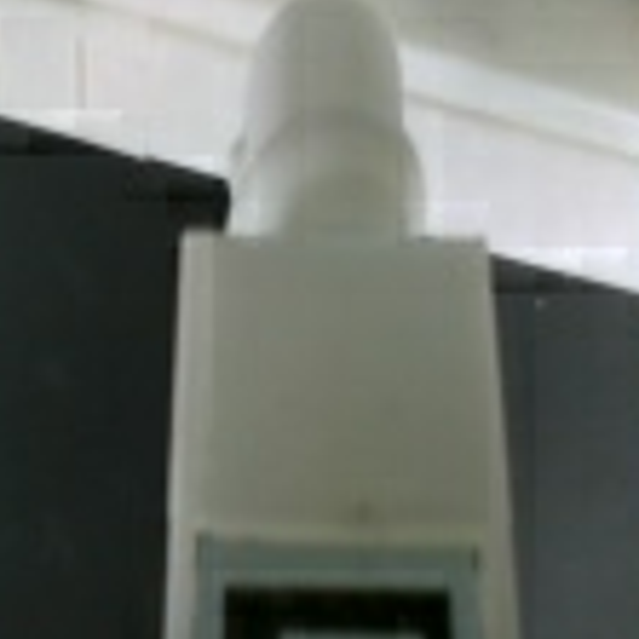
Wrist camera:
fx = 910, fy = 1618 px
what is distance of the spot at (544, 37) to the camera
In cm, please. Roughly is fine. I'd say 21 cm.
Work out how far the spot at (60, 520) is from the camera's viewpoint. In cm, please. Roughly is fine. Close to 32 cm.
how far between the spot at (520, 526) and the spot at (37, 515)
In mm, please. About 168 mm apart.
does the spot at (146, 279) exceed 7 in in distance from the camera Yes
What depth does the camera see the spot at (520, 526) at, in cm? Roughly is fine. 31 cm from the camera.
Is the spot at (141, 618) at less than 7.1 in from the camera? No
